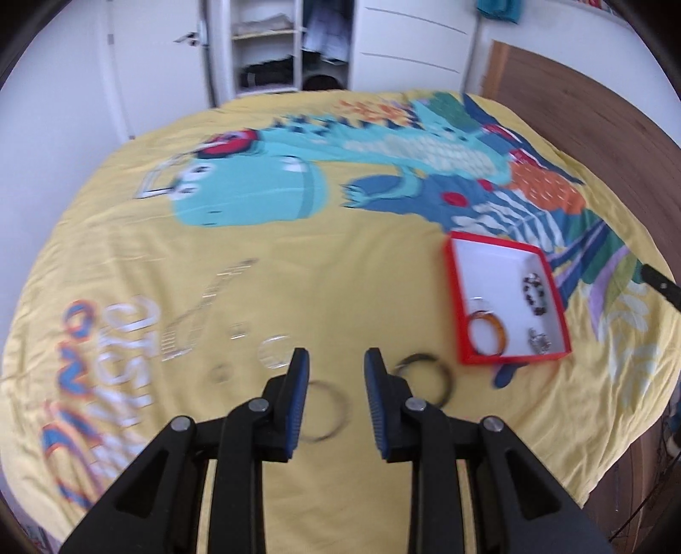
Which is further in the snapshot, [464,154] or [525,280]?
[464,154]

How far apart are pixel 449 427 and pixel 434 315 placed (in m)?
0.293

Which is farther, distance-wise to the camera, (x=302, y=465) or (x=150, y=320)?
(x=150, y=320)

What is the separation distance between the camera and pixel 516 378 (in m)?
0.285

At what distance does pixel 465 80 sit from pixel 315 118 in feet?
4.160

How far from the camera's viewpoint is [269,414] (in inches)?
2.94

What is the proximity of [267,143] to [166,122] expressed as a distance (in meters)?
1.647

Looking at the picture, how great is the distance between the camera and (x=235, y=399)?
267mm

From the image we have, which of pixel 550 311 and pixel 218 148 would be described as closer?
pixel 550 311

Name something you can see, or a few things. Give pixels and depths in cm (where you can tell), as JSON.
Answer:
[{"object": "red box", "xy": [457, 298], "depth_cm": 33.5}, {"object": "silver ring", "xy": [479, 303]}, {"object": "thin bangle", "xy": [325, 411]}, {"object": "amber bangle", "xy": [487, 334]}, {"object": "silver chain", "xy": [204, 306]}, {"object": "dark beaded bracelet", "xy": [536, 294]}]

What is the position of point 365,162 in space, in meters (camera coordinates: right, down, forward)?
(0.065, -0.287, 0.550)

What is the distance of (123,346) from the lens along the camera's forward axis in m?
0.277

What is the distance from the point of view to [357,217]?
1.440ft

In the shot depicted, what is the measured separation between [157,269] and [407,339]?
15.73 inches

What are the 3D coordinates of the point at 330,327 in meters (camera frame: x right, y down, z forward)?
(-0.008, 0.051, 0.327)

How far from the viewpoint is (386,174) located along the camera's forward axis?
523 mm

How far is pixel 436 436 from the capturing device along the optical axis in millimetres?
63

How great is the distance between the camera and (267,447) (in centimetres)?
6.5
